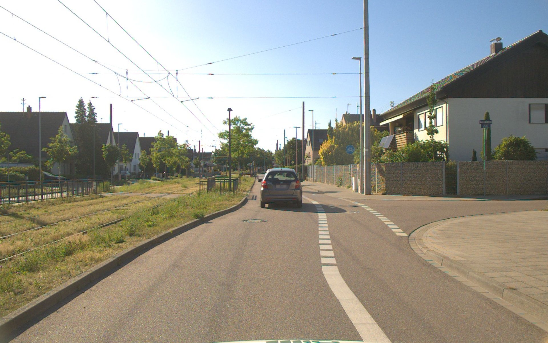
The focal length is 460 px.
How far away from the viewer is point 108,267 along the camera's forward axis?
678 cm

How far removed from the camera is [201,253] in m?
8.34

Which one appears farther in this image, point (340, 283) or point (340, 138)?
point (340, 138)

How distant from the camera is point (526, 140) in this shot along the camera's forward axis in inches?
1003

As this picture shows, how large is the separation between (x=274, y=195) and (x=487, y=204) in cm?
907

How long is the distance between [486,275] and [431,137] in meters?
27.9

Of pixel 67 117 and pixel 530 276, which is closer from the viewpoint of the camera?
pixel 530 276

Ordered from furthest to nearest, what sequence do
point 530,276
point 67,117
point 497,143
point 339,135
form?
point 67,117
point 339,135
point 497,143
point 530,276

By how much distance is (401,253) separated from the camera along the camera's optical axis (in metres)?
8.66

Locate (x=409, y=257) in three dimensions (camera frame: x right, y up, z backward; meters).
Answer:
(2.35, -1.52, -8.28)

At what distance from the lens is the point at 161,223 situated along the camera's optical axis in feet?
40.2

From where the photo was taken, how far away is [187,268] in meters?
7.12

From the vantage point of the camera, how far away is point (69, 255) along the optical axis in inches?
314

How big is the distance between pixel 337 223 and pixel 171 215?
5.04 meters

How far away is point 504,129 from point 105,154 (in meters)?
45.0

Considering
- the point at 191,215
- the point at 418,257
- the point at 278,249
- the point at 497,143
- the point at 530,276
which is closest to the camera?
the point at 530,276

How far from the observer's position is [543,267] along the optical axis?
6.80 meters

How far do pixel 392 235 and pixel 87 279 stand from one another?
7.08 m

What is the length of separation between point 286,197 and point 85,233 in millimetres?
7985

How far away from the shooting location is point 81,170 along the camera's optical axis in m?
64.6

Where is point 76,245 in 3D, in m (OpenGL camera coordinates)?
(-3.76, -1.36, -8.58)

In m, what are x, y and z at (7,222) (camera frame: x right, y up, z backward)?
(-8.15, -1.53, -13.87)

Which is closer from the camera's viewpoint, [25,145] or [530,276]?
[530,276]
